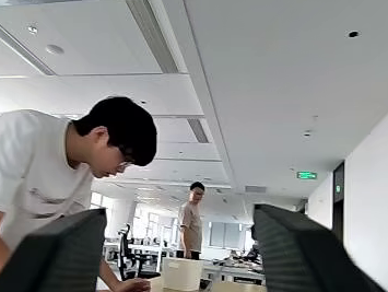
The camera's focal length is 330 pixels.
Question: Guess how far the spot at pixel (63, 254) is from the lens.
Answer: 7.1 centimetres

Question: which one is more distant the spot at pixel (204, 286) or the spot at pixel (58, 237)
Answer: The spot at pixel (204, 286)

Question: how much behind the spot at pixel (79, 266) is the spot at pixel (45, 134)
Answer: 81.4 centimetres

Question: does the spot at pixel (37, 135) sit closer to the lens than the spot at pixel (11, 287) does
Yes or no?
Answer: No

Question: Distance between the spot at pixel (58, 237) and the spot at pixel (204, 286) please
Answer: 115.9 centimetres

